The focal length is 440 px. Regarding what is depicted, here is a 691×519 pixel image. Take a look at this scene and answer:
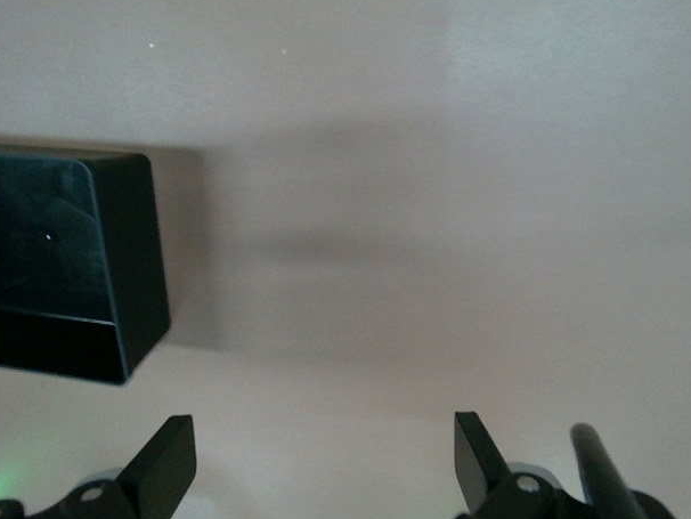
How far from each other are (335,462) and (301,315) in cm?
21.6

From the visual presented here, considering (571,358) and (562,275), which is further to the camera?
(571,358)

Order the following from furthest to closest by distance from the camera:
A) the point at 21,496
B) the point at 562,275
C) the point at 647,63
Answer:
the point at 21,496, the point at 562,275, the point at 647,63

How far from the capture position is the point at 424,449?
1.773ft

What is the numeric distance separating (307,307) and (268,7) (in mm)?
304

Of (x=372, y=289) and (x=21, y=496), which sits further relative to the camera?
(x=21, y=496)

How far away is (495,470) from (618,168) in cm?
36.9

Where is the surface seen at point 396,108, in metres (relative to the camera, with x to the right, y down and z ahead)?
(0.047, -0.140, 0.409)

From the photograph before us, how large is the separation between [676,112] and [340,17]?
299 millimetres

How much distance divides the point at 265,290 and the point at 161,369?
7.91 inches

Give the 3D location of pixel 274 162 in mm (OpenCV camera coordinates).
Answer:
(-73, -99, 452)

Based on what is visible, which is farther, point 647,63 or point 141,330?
point 141,330

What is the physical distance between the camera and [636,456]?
0.484 meters

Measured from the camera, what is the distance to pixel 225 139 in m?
0.454

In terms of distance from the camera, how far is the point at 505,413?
1.635 feet

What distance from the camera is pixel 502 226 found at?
426mm

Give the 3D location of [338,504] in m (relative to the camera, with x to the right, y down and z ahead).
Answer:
(-0.010, 0.338, 0.604)

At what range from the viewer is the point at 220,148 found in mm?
459

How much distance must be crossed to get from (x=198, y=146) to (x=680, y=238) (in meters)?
0.476

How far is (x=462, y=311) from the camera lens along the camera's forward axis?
46.7 cm

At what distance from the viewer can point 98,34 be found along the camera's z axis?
17.41 inches

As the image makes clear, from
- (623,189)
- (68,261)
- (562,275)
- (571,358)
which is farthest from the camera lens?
(68,261)

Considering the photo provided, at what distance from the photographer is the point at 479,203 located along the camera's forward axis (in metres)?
0.423
